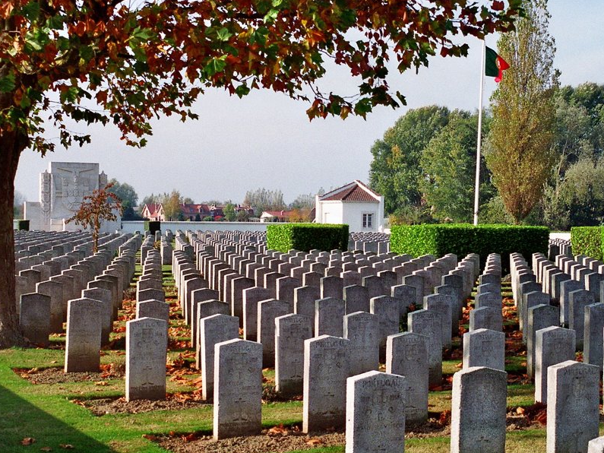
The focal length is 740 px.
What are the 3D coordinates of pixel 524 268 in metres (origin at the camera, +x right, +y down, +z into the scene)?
(4.98, 0.94, 16.59)

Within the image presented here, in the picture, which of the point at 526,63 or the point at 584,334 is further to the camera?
the point at 526,63

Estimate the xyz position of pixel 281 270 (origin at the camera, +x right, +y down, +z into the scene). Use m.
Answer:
(-0.44, 0.94, 15.88)

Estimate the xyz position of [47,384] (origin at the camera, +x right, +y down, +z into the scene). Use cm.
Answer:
(-280, 173, 815)

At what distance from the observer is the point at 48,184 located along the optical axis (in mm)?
55812

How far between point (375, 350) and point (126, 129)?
574 centimetres

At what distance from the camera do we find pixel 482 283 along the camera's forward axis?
1243 cm

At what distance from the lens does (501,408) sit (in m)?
5.25

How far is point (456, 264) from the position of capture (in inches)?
763

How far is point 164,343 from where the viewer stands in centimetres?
756

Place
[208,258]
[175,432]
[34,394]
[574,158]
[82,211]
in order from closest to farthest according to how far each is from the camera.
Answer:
[175,432] < [34,394] < [208,258] < [82,211] < [574,158]

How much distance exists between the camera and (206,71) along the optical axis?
6314 mm

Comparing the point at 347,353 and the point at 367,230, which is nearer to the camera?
the point at 347,353

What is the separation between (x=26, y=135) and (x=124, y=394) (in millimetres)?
3897

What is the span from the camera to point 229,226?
219 feet

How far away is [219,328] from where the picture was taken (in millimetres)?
7706

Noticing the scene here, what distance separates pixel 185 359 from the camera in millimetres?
9854

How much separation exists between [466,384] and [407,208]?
71307mm

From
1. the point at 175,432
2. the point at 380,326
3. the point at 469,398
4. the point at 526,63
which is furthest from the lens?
the point at 526,63

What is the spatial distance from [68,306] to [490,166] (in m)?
40.1

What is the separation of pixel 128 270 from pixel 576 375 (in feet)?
48.3

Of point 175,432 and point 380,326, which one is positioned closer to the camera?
point 175,432

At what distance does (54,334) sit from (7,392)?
12.7 ft
